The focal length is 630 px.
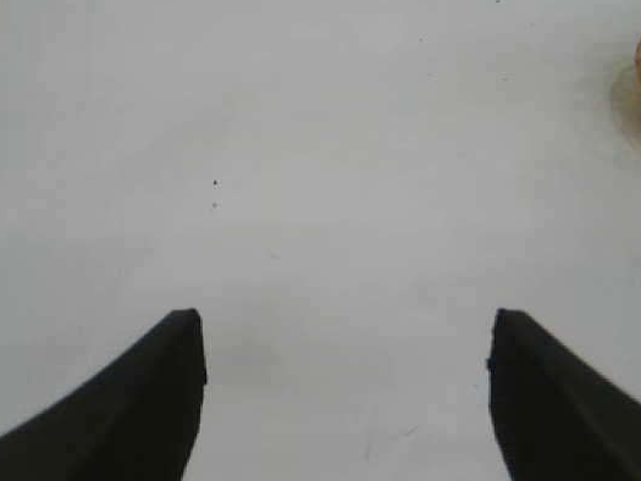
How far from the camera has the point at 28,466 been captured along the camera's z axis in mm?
71

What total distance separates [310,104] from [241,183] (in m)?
0.087

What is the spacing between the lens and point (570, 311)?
369 millimetres

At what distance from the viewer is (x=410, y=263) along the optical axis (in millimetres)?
392

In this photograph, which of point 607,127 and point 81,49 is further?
point 81,49

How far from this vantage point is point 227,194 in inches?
16.87

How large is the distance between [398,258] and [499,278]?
63 mm

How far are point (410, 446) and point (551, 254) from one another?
0.149 meters

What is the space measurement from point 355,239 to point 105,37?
0.285 metres

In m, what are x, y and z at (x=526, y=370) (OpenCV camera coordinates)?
(0.035, 0.022, 0.107)

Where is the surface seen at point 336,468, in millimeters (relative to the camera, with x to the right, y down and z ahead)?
(8, 117, 331)

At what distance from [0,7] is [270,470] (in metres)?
0.458

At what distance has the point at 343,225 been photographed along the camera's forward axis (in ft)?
1.346

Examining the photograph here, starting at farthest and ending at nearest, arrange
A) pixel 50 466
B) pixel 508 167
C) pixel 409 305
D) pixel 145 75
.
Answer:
1. pixel 145 75
2. pixel 508 167
3. pixel 409 305
4. pixel 50 466

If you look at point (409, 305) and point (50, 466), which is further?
point (409, 305)

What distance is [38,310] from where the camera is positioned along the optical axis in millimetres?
389

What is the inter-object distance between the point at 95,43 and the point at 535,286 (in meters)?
0.391

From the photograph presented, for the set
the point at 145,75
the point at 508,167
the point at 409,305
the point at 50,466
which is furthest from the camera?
the point at 145,75

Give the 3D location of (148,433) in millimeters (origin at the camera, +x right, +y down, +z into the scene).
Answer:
(-24, 27, 92)

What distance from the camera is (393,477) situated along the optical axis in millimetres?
327

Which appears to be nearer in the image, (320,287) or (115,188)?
(320,287)

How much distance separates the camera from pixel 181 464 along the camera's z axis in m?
0.112

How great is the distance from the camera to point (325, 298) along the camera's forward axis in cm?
38.3
